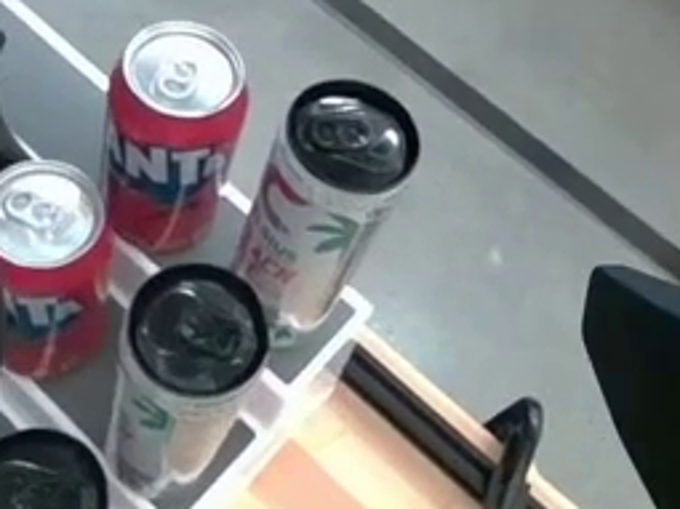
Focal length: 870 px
Estimate the camera's range to the point at (444, 166). In m, please.
Answer: about 1.81 m
Estimate the camera's range to the point at (46, 126). In m, please.
Answer: about 0.49 m
Estimate the camera's range to the point at (556, 363). In m, please.
Answer: about 1.66 m
Estimate the camera's range to the point at (489, 369). In m, please.
Answer: about 1.61 m
Estimate the camera's range to the point at (462, 379). In m, please.
Answer: about 1.59 m
Estimate the camera's range to the point at (388, 355). In m, please.
Answer: about 0.59 m
Can you tell how far the point at (156, 14) is from the camera? In m, please.
Answer: about 1.79 m
